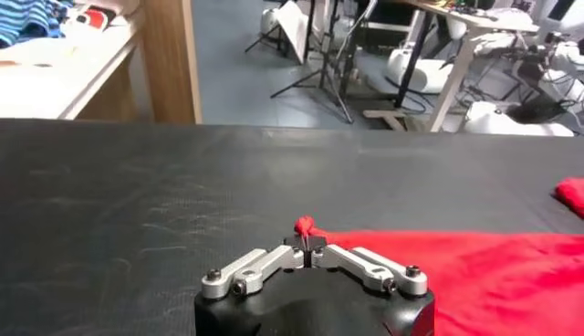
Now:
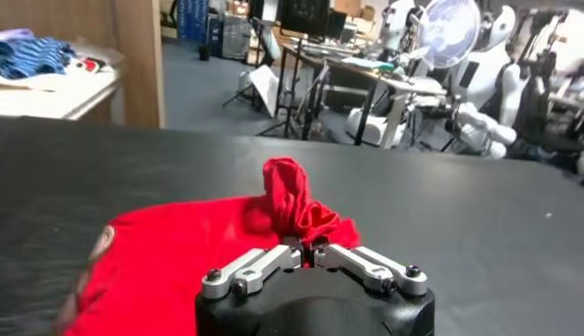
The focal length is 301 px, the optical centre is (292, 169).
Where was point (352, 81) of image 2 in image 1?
[391, 16]
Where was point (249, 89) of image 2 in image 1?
[275, 30]
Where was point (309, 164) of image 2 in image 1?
[457, 183]
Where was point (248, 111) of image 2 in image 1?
[274, 57]
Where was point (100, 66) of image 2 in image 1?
[110, 17]
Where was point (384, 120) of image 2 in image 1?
[434, 63]
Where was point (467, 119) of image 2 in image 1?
[565, 64]
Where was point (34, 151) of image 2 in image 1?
[20, 199]
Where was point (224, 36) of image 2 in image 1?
out of view
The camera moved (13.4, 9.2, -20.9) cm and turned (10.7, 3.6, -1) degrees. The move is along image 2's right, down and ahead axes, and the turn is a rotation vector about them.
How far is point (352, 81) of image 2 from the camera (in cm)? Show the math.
Same point in image 1: (391, 16)
Lens distortion: small
Without the rotation = (391, 16) rotated by (-10.7, -3.6, 1) degrees = (366, 85)
Disparity in x = 366 - 352 = 14 px
Pixels from centre = 366 - 292 = 74 px
Depth = (focal length × move right - pixels from centre × move ahead) / disparity = (301 × 13.4 - 74 × (-20.9)) / 14 = (4033.4 - (-1546.6)) / 14 = 5580 / 14 = 398.6 cm
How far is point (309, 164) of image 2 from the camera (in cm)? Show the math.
Same point in image 1: (457, 183)
Lens distortion: small
Without the rotation = (457, 183) rotated by (-10.7, -3.6, 1) degrees = (436, 242)
Disparity in x = 436 - 309 = 127 px
Pixels from centre = 436 - 292 = 144 px
Depth = (focal length × move right - pixels from centre × move ahead) / disparity = (301 × 13.4 - 144 × (-20.9)) / 127 = (4033.4 - (-3009.6)) / 127 = 7043 / 127 = 55.5 cm
